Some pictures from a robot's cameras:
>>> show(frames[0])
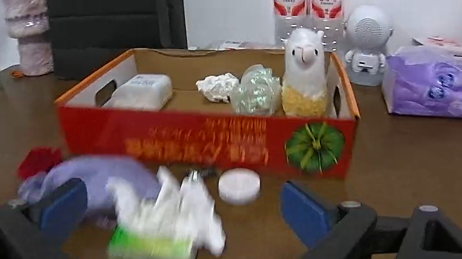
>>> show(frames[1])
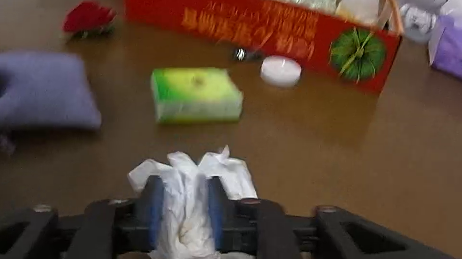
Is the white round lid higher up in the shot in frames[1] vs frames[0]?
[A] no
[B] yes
[B] yes
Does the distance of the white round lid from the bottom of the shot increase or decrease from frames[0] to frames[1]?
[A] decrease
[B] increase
[B] increase
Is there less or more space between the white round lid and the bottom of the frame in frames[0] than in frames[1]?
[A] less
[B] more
[A] less
